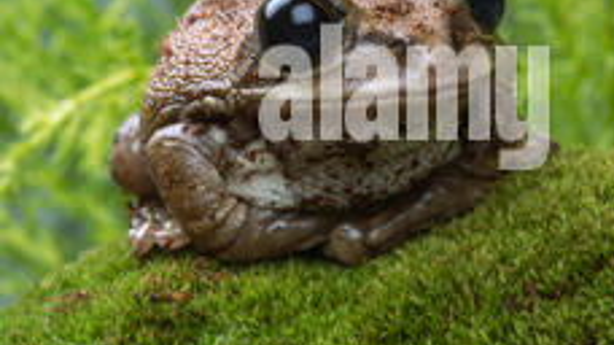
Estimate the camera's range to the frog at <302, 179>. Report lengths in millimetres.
192 mm
